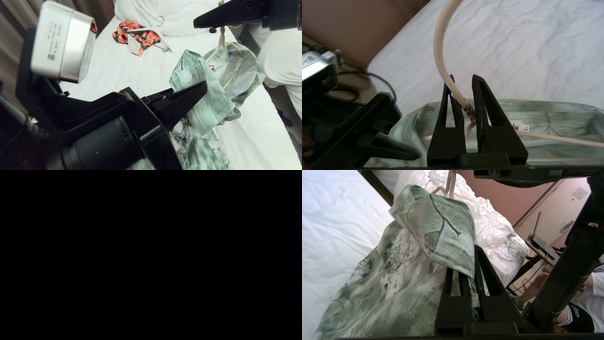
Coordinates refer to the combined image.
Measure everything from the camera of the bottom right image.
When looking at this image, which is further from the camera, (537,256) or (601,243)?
(537,256)

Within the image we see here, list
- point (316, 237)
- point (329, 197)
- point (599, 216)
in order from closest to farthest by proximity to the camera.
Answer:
point (599, 216), point (316, 237), point (329, 197)

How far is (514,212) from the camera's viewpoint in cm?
264.9

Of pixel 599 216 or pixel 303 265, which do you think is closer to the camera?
pixel 599 216

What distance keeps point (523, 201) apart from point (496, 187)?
501 mm

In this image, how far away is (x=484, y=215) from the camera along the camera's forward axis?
1.275m

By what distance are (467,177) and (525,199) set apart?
3.372 feet

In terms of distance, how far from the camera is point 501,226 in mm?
1372

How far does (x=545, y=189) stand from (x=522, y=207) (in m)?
0.398

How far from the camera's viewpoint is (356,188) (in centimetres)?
73.9

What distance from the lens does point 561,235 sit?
3.497 meters

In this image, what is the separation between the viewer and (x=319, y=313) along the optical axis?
0.340m

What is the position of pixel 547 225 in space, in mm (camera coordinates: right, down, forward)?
(2217, -754, 3529)

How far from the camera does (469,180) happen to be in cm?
255.3

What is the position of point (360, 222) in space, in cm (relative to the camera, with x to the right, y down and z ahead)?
(-36.3, -14.1, 59.9)

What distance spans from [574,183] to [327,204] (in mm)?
4093

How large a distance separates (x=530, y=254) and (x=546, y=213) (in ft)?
8.596

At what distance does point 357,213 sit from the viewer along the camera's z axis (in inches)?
24.52

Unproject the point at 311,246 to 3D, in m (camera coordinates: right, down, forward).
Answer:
(-0.405, -0.032, 0.433)

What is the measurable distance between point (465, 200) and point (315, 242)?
3.140ft

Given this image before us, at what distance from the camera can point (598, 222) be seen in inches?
12.50

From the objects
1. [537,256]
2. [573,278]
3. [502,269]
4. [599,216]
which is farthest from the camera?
[537,256]

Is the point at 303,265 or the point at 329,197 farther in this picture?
the point at 329,197
